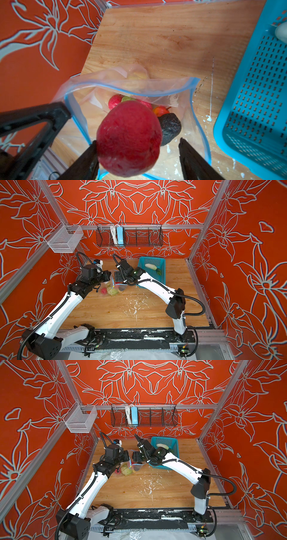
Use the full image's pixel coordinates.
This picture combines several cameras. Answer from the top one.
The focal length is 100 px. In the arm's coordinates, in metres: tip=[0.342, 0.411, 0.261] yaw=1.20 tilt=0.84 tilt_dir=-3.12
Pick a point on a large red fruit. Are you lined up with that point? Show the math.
Large red fruit: pixel (129, 139)
Going straight down, the gripper lands at: (139, 144)
Gap right in the image ≈ -0.001 m
Gap up in the image ≈ 0.007 m
Image right, in the arm's axes = (cos(yaw), sin(yaw)) = (cos(1.20), sin(1.20)) = (0.362, 0.932)
Image up, in the arm's axes = (-sin(yaw), cos(yaw)) = (-0.932, 0.362)
Move = gap right · image right + gap up · image up = -0.001 · (0.362, 0.932) + 0.007 · (-0.932, 0.362) = (-0.007, 0.002) m
New position = tip + move = (0.342, 0.411) + (-0.007, 0.002) = (0.335, 0.413) m
Distance to move = √((-0.007)² + 0.002²) = 0.007 m
Lined up (within 0.02 m)? 0.007 < 0.02, so yes
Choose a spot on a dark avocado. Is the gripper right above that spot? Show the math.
Dark avocado: pixel (170, 126)
Going straight down, the gripper lands at: (139, 144)
Gap right in the image ≈ 0.016 m
Gap up in the image ≈ 0.009 m
Image right, in the arm's axes = (cos(yaw), sin(yaw)) = (cos(1.20), sin(1.20)) = (0.362, 0.932)
Image up, in the arm's axes = (-sin(yaw), cos(yaw)) = (-0.932, 0.362)
Move = gap right · image right + gap up · image up = 0.016 · (0.362, 0.932) + 0.009 · (-0.932, 0.362) = (-0.003, 0.018) m
New position = tip + move = (0.342, 0.411) + (-0.003, 0.018) = (0.339, 0.429) m
Distance to move = √((-0.003)² + 0.018²) = 0.018 m
Lined up (within 0.02 m)? 0.018 < 0.02, so yes
